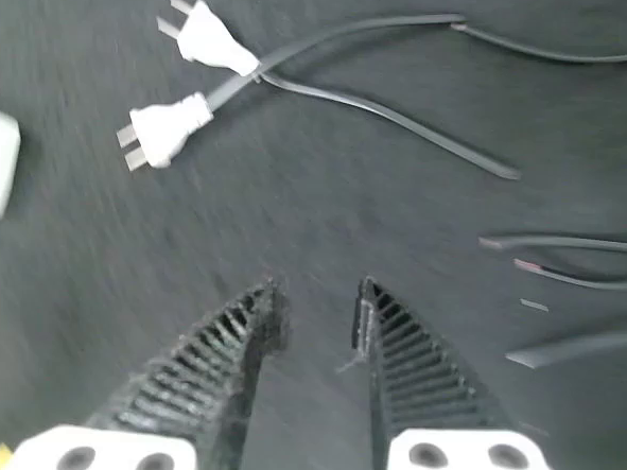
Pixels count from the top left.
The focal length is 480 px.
The spot at pixel (172, 108) has a depth from the camera of 24.1 cm.
The distance from the spot at pixel (487, 310) to the spot at pixel (172, 108) is 18.4 cm.
Straight-line distance, the spot at pixel (553, 399) to the spot at pixel (291, 178): 16.8 cm.
The z-distance from the camera to the spot at pixel (586, 4) is 20.7 cm.
Measured in 3D, the distance from the spot at pixel (568, 119) to the spot at pixel (586, 4) is 5.0 cm.
Relative to the camera, the spot at pixel (291, 178) sits at a depth of 23.9 cm.
The camera sees the spot at pixel (234, 85) at a depth of 23.8 cm.
